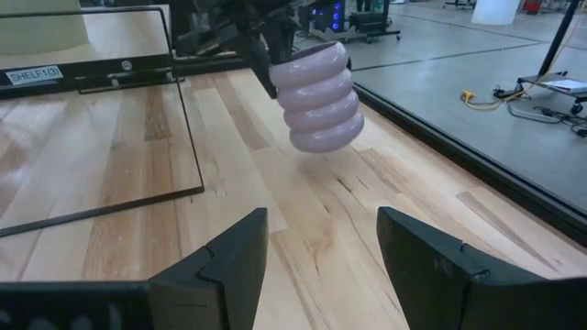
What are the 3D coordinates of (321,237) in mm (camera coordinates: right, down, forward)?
(25, 66, 273)

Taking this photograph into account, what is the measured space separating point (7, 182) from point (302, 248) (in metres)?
0.359

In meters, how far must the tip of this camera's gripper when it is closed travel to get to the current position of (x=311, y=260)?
0.155

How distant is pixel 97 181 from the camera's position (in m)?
0.346

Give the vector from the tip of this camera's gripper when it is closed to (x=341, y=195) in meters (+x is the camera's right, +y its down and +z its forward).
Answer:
(0.041, 0.013, 0.212)

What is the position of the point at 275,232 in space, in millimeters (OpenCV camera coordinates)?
(-17, 62, 279)

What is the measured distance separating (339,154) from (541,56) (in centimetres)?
465.7

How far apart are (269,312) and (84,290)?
0.661ft

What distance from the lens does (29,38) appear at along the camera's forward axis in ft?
0.791

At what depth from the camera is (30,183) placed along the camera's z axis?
34.6 cm

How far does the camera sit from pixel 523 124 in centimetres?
226.6

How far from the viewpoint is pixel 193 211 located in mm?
304

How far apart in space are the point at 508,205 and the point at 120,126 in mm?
532

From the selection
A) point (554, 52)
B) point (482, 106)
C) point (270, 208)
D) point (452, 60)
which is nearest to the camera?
point (270, 208)

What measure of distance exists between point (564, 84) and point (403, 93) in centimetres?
131.4

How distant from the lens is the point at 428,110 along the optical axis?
251.8 cm

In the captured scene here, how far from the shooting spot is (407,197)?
12.49 inches

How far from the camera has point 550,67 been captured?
2.969 metres

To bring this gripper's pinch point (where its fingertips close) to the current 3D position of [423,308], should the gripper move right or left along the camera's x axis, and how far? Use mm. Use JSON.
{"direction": "right", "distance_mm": 22}

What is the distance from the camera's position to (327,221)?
0.949ft

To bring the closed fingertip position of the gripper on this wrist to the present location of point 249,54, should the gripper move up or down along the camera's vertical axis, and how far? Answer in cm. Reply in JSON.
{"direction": "up", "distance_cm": 13.7}

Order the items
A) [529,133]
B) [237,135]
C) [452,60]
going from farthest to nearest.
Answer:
1. [452,60]
2. [529,133]
3. [237,135]

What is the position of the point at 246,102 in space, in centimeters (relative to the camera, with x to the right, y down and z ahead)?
(-8.6, -11.5, 53.8)

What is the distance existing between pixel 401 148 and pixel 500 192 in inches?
4.92

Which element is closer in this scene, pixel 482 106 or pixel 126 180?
pixel 126 180

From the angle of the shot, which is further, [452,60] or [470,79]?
[452,60]

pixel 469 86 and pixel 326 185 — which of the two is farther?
pixel 469 86
